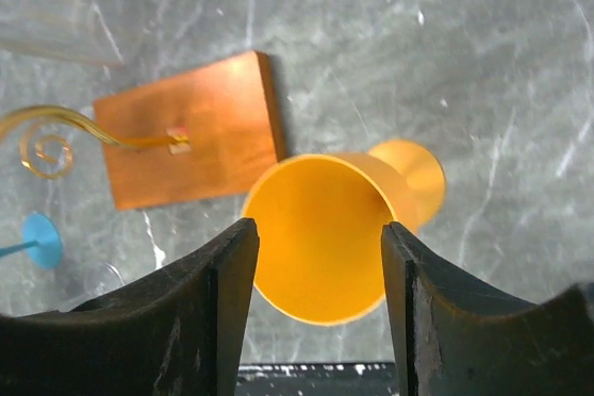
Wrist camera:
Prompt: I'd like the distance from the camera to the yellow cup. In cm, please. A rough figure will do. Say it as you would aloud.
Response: Twenty-five centimetres

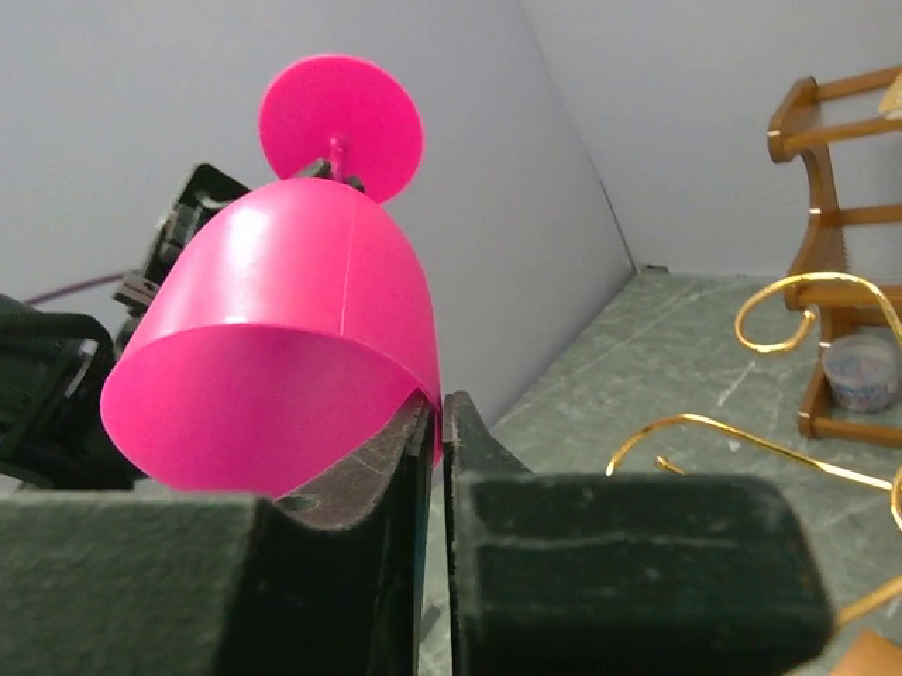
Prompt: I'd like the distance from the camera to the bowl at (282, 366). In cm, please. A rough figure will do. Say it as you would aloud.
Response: Fourteen centimetres

